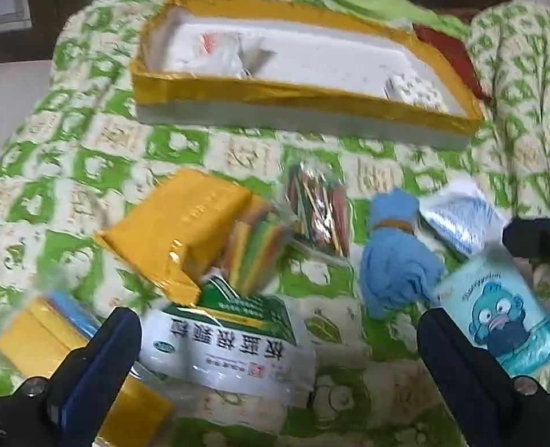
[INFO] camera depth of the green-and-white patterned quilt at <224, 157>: 24 cm
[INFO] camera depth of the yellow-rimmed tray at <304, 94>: 23 cm
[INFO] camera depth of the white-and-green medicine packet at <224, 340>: 15 cm
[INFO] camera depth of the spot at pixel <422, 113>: 25 cm
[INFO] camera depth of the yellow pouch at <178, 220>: 17 cm
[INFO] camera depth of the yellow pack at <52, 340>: 12 cm
